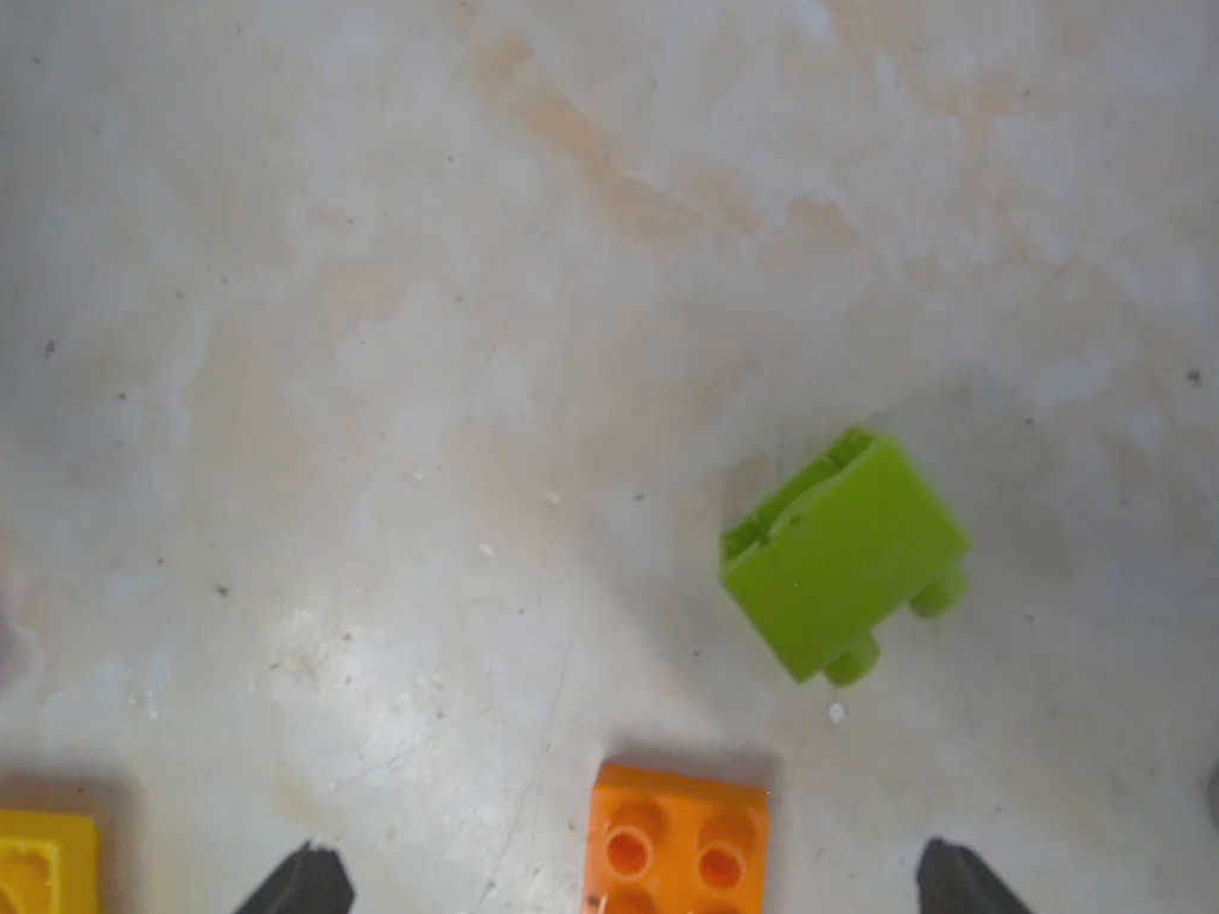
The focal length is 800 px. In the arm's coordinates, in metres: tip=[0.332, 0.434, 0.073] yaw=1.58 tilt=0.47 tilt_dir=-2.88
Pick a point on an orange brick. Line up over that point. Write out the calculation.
Orange brick: pixel (678, 835)
Going straight down, the gripper lands at: (675, 696)
Offset right in the image ≈ 0.002 m
Offset up in the image ≈ -0.020 m
Image right, in the arm's axes = (cos(yaw), sin(yaw)) = (cos(1.58), sin(1.58)) = (-0.009, 1.000)
Image up, in the arm's axes = (-sin(yaw), cos(yaw)) = (-1.000, -0.009)
Move = offset right × image right + offset up × image up = 0.002 × (-0.009, 1.000) + (-0.020) × (-1.000, -0.009) = (0.020, 0.002) m
Target = tip + move = (0.332, 0.434) + (0.020, 0.002) = (0.352, 0.436) m
Distance to move = √(0.020² + 0.002²) = 0.02010 m
Lined up before the move (within 0.02 m)? 0.02010 ≥ 0.02, so no
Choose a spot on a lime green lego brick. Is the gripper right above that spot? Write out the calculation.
Lime green lego brick: pixel (852, 543)
Going straight down, the gripper lands at: (675, 696)
Offset right in the image ≈ 0.028 m
Offset up in the image ≈ 0.032 m
Image right, in the arm's axes = (cos(yaw), sin(yaw)) = (cos(1.58), sin(1.58)) = (-0.009, 1.000)
Image up, in the arm's axes = (-sin(yaw), cos(yaw)) = (-1.000, -0.009)
Move = offset right × image right + offset up × image up = 0.028 × (-0.009, 1.000) + 0.032 × (-1.000, -0.009) = (-0.032, 0.028) m
Target = tip + move = (0.332, 0.434) + (-0.032, 0.028) = (0.300, 0.462) m
Distance to move = √((-0.032)² + 0.028²) = 0.043 m
Lined up (within 0.02 m)? 0.043 ≥ 0.02, so no
